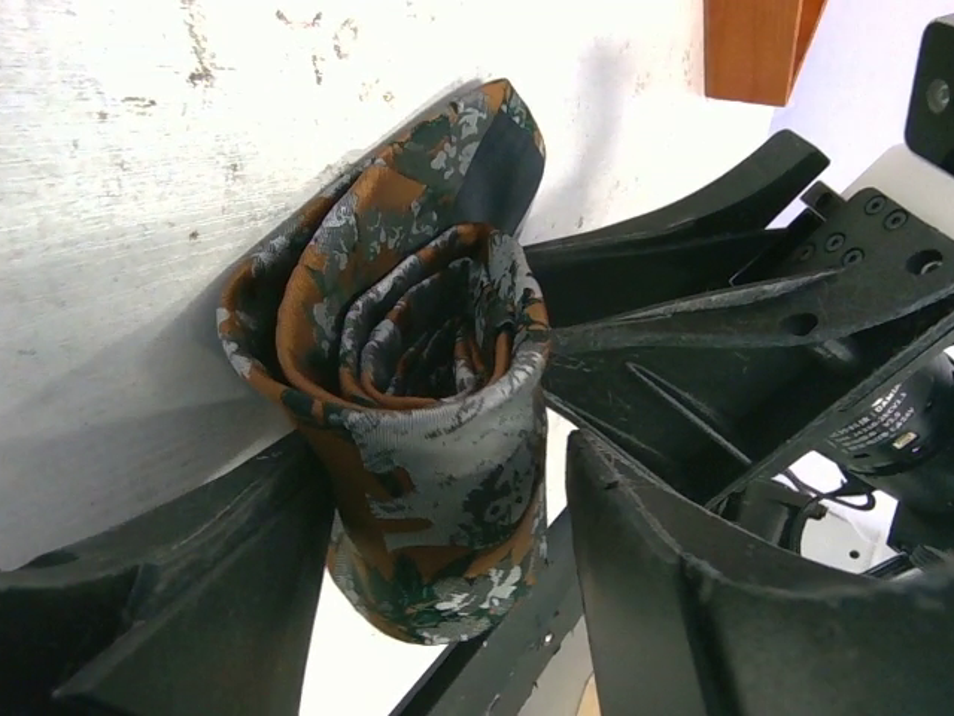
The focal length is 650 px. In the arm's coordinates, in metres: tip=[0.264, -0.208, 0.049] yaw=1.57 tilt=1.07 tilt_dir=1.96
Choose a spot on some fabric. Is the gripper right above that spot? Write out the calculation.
Fabric: at (382, 313)
Spot straight below the gripper: (446, 439)
Offset right in the image ~ 0.008 m (as if seen from straight overhead; perspective puts the point's pixel left of the landing spot)
Offset up in the image ~ 0.023 m
Image right, in the arm's axes = (cos(yaw), sin(yaw)) = (cos(1.57), sin(1.57)) = (0.001, 1.000)
Image up, in the arm's axes = (-sin(yaw), cos(yaw)) = (-1.000, 0.001)
Move = offset right * image right + offset up * image up = 0.008 * (0.001, 1.000) + 0.023 * (-1.000, 0.001) = (-0.023, 0.008) m
Target = tip + move = (0.264, -0.208) + (-0.023, 0.008) = (0.241, -0.200) m
Length of the move = sqrt((-0.023)**2 + 0.008**2) = 0.024 m
Lined up (within 0.02 m)? 0.024 >= 0.02, so no
